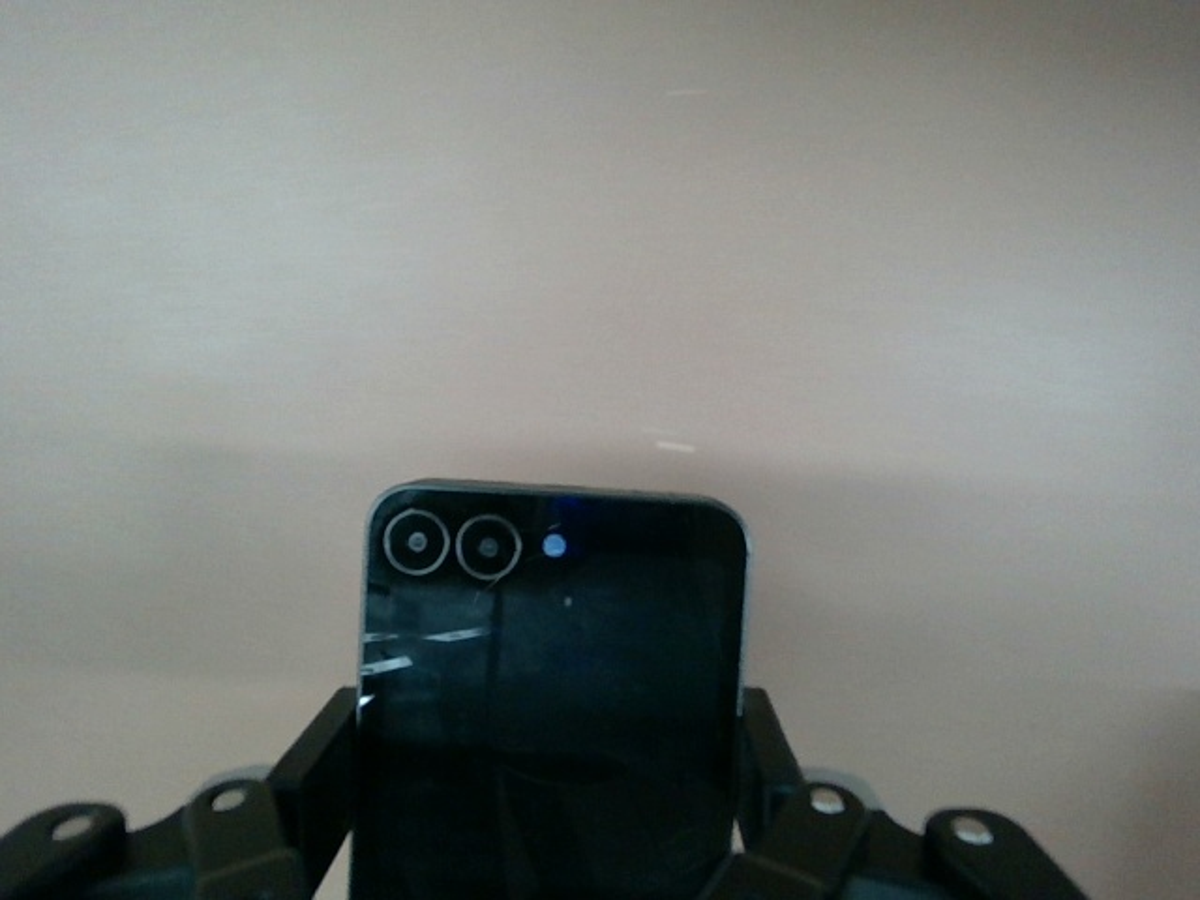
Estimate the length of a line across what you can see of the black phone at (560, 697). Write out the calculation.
Physical size ~ 7.5 cm
Opposite edges: (360, 688), (736, 706)
Apparent size = sqrt((736 - 360)**2 + (706 - 688)**2) = 376 px
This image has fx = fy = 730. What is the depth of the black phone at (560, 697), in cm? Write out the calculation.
Distance from the camera = focal length * physical size / apparent size = 730 * 7.5 / 376 = 14.6 cm
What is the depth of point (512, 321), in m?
0.27
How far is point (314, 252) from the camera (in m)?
0.26
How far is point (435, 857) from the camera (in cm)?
14.3
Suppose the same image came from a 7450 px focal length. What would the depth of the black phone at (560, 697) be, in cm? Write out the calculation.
Distance from the camera = focal length * physical size / apparent size = 7450 * 7.5 / 376 = 148.6 cm
